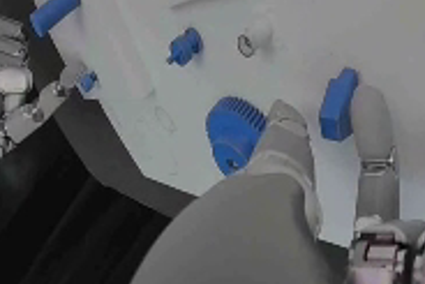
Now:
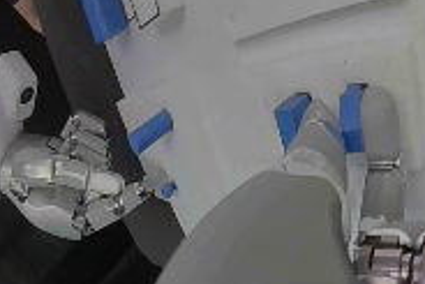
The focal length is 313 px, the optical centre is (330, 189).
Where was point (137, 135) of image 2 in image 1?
[39, 14]
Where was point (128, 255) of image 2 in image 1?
[84, 188]
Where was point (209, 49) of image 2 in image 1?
out of view
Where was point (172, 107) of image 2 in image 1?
out of view
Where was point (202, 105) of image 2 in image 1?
out of view
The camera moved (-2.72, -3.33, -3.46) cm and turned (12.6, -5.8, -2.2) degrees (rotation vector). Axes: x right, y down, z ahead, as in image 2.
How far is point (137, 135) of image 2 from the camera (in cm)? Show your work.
Match in image 1: (39, 14)
Lens distortion: too large to triangulate
Depth ≈ 21.5 cm
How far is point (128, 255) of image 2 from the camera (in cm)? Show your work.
Match in image 1: (84, 188)
Lens distortion: too large to triangulate
Depth ≈ 109.4 cm
